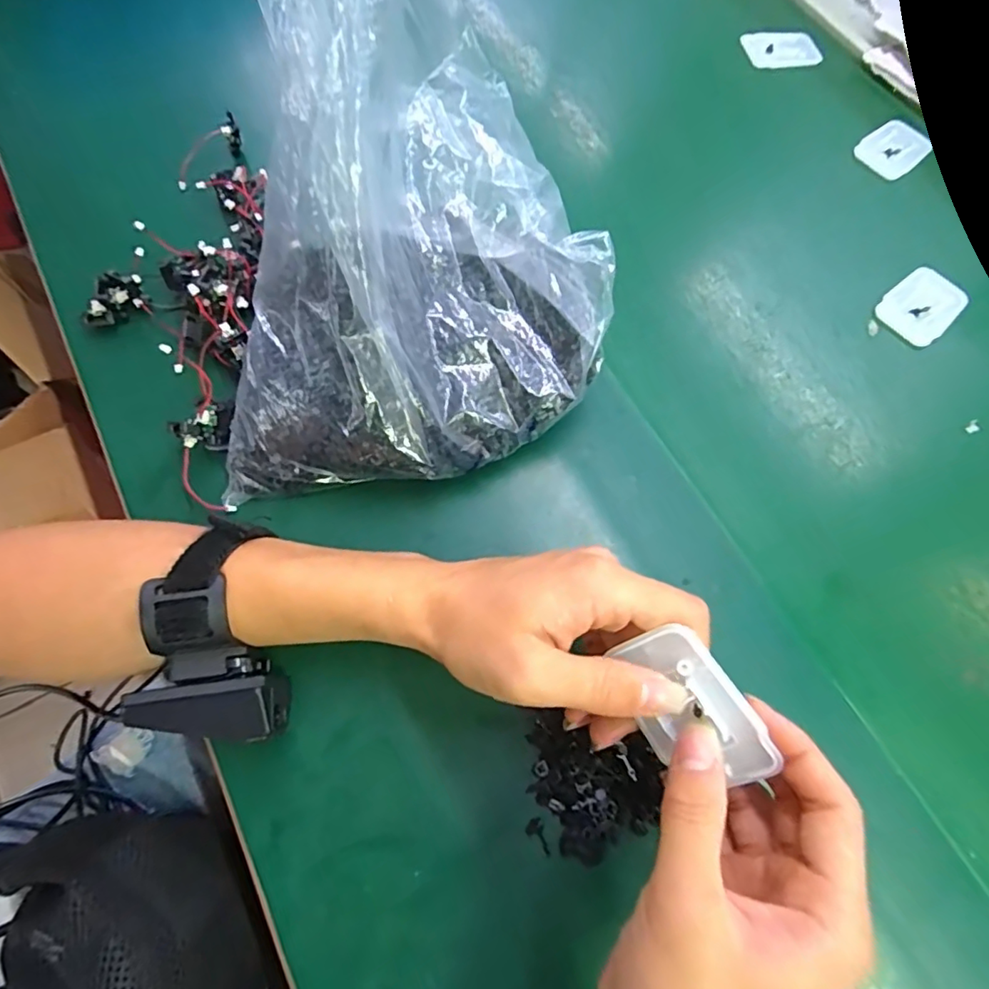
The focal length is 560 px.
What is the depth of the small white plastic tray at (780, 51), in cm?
50.1
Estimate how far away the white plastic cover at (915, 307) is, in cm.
40.4
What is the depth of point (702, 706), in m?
0.22
